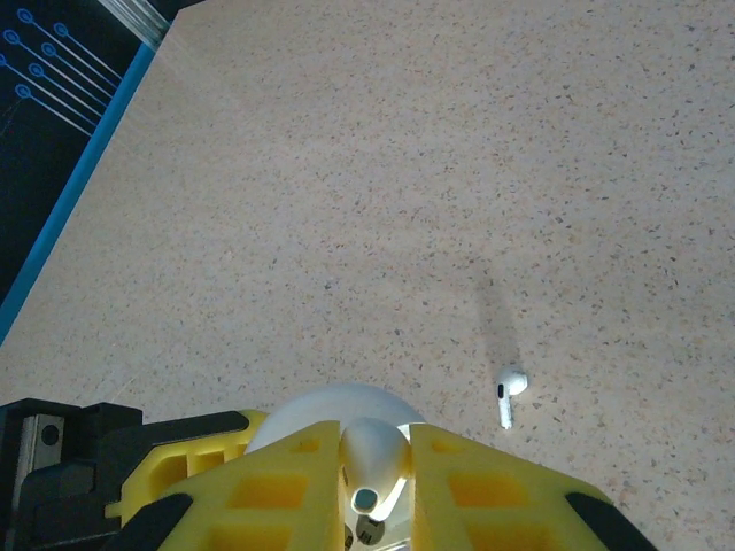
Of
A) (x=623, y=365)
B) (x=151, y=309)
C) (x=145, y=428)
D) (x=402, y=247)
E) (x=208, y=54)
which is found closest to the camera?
(x=145, y=428)

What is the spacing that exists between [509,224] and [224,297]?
0.24 m

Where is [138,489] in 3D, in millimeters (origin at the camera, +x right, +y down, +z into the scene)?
(-59, 54, 114)

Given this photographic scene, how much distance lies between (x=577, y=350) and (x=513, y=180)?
122 mm

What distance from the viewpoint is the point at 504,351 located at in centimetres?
26.1

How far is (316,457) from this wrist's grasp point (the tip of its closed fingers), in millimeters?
22

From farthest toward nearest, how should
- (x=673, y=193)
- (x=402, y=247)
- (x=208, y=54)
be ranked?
1. (x=208, y=54)
2. (x=402, y=247)
3. (x=673, y=193)

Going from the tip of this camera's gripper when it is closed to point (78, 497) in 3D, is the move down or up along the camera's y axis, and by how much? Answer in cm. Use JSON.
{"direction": "down", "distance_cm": 2.1}

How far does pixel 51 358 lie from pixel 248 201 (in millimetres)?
287

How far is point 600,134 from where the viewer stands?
28.6cm

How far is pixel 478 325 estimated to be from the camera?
275 millimetres

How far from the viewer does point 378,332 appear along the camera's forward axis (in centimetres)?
30.6

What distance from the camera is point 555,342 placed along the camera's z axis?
25.0 cm

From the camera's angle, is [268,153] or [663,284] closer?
[663,284]

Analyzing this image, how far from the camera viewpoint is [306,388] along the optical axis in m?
0.32

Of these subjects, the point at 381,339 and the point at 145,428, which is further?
the point at 381,339

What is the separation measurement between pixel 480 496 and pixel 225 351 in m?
0.32

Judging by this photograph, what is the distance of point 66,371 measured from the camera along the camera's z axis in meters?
0.46

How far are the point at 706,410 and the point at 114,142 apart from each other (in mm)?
708

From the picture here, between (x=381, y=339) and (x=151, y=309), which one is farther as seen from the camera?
(x=151, y=309)

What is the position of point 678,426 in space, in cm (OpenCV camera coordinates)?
(14.6, 6.9, 21.0)

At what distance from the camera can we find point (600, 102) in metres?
0.29

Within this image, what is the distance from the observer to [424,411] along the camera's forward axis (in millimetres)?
270

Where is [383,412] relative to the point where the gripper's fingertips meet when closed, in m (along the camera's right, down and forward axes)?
(0.002, -0.003, 0.014)

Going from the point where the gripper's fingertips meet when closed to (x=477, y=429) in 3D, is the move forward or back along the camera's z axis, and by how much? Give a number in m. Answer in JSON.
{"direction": "forward", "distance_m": 0.158}

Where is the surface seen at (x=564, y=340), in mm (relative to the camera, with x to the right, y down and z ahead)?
(108, 33, 248)

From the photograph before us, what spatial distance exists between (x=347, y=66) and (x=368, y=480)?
0.43 metres
